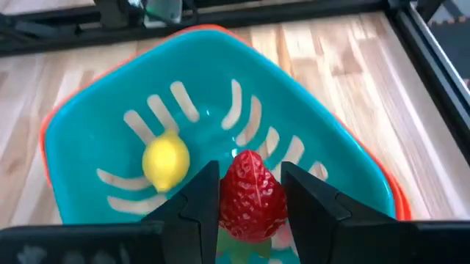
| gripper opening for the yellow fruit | 44 millimeters. |
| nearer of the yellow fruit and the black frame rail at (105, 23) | The yellow fruit. |
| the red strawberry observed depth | 92 millimeters. |
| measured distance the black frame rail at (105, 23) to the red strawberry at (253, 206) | 349 millimeters. |
